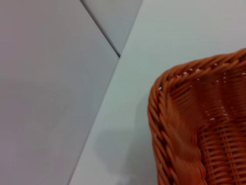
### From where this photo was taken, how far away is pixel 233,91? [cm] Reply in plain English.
The depth is 22.3 cm.

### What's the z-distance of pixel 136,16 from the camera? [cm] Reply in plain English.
Roughly 34.6 cm.

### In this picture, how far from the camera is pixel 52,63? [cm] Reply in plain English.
21.1 cm, roughly.

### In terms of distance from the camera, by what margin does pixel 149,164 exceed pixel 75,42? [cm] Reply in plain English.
Approximately 3.5 cm.

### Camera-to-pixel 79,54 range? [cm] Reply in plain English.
Close to 24.4 cm.

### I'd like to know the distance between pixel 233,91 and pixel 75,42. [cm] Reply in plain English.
They're about 15.9 cm apart.

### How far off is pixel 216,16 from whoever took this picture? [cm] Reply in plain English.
The depth is 30.4 cm.

